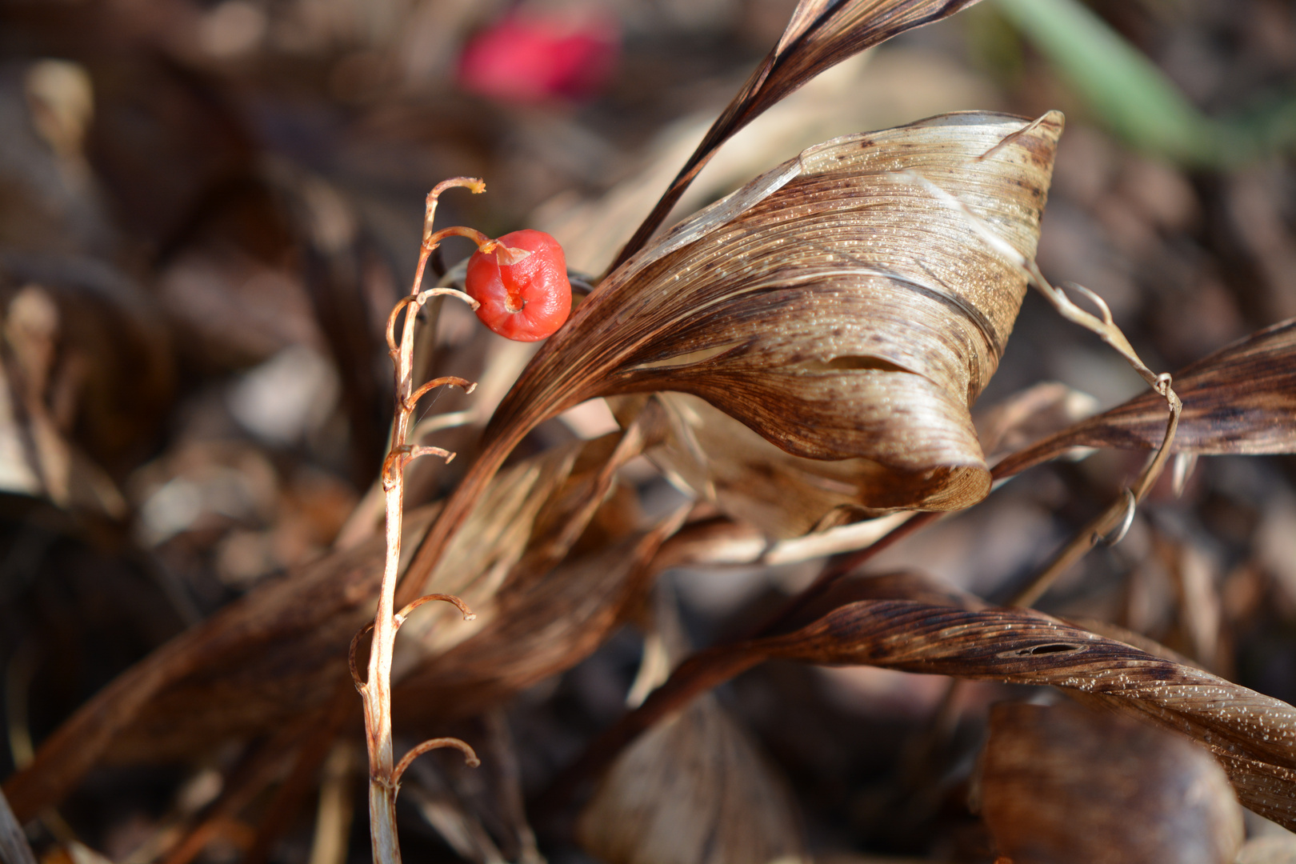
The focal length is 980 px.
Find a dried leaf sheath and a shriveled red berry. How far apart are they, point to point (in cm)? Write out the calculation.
Dried leaf sheath: pixel (817, 309), depth ≈ 7.5 cm
Shriveled red berry: pixel (522, 288), depth ≈ 7.7 cm
Difference across the image ≈ 2.3 cm
Depth difference = 7.7 - 7.5 = 0.2 cm
Distance = √(difference across the image² + depth difference²) = √(2.3² + 0.2²) = 2.3 cm
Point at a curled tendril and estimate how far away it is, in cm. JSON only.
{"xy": [433, 746], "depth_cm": 7.4}
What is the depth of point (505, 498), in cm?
9.5
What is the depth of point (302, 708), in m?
0.104
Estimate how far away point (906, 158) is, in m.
0.077
